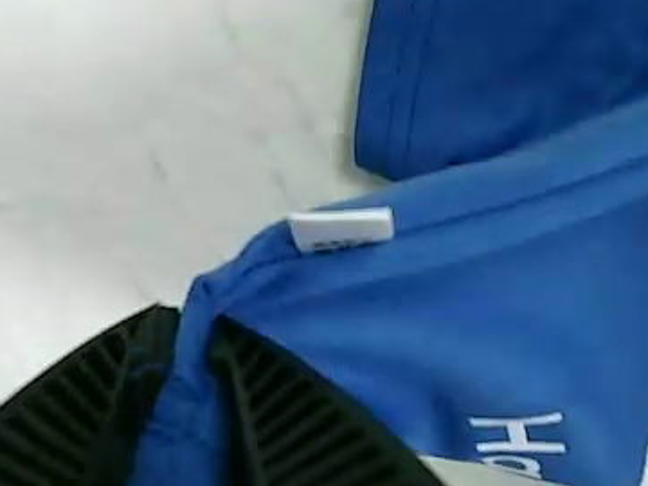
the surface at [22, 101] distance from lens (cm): 25.2
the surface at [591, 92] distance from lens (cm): 24.1
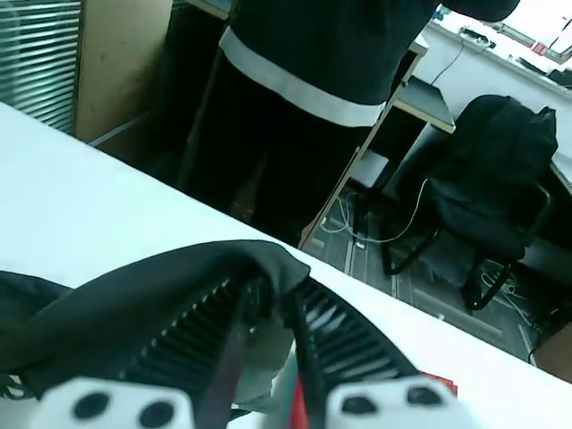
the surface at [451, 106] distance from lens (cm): 180.9
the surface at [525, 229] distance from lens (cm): 177.4
